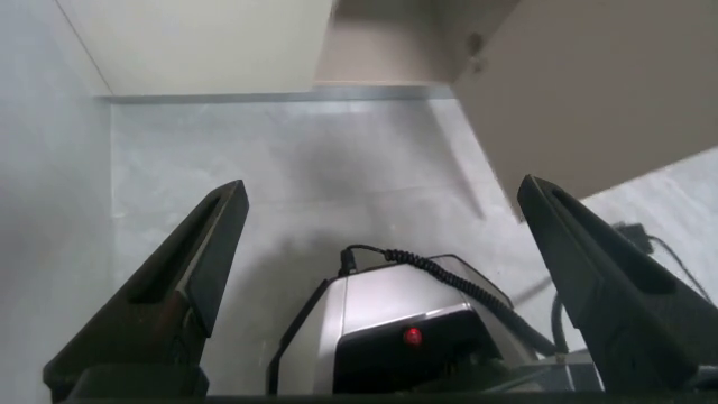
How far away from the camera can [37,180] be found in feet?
1.636

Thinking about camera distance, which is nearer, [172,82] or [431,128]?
[172,82]

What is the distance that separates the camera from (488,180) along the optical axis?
40.49 inches

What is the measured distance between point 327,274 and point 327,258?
0.117 feet

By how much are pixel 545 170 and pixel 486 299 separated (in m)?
0.306

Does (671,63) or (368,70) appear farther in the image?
(368,70)

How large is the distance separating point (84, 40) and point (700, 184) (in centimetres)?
179.8

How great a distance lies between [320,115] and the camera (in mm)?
924

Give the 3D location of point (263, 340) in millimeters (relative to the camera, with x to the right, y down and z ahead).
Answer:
(-188, 267, 732)

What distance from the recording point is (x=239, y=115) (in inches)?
33.85

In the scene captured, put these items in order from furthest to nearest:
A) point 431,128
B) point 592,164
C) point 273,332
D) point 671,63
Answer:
point 431,128
point 273,332
point 592,164
point 671,63

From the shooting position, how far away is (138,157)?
767 millimetres

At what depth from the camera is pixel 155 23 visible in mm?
553

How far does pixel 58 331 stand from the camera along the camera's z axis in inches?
19.37

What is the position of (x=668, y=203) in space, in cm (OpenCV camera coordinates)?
(103.7, -1.1, 120.9)

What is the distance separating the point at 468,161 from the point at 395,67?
340mm

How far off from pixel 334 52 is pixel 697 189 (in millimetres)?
1350

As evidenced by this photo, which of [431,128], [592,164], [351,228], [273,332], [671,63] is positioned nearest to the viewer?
[671,63]

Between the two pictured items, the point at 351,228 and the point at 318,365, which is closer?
the point at 318,365

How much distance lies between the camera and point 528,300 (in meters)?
0.952

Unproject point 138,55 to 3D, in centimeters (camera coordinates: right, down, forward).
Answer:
(-36.4, -25.2, 60.6)

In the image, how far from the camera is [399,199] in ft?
3.031

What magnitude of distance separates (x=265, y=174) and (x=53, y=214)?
1.306ft
